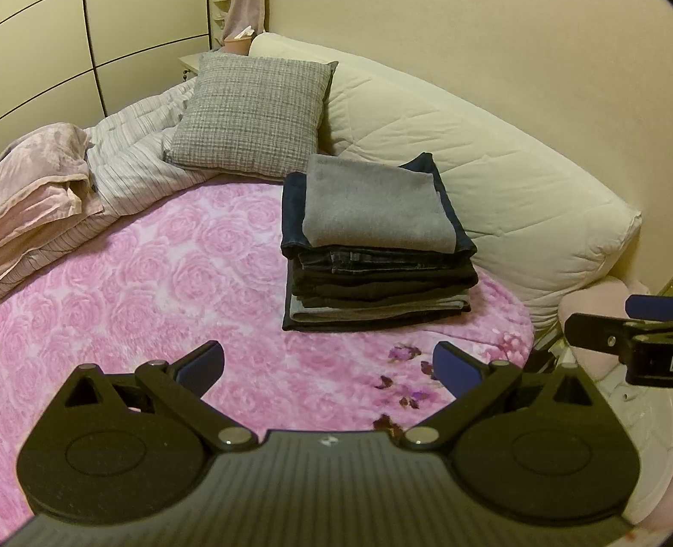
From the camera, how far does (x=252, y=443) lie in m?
0.059

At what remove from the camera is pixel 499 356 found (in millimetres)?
513

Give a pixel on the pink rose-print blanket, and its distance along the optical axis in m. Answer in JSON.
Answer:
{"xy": [123, 294], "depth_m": 0.571}

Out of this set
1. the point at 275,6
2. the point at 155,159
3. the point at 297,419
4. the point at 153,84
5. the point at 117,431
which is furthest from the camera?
the point at 153,84

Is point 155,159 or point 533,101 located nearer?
point 533,101

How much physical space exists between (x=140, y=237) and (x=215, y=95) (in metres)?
0.424

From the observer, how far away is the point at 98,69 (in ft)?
4.176

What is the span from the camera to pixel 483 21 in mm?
504

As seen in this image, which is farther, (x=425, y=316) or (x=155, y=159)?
(x=155, y=159)

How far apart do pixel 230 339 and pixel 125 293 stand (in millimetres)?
280

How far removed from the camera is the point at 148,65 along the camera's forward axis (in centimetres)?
151.2

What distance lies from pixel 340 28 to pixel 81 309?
44.13 inches

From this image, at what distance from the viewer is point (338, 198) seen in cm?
46.4

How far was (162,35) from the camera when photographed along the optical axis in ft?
4.676

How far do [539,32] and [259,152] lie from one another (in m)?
0.751

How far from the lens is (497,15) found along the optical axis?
0.468m

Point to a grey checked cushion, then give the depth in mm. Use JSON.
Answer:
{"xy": [251, 115], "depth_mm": 751}

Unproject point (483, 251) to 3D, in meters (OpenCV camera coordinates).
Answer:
(0.307, -0.044, 0.616)

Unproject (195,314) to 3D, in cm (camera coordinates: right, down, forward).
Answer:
(-26.6, 7.9, 55.6)

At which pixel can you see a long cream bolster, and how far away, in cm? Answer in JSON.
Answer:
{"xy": [487, 183], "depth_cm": 57.0}
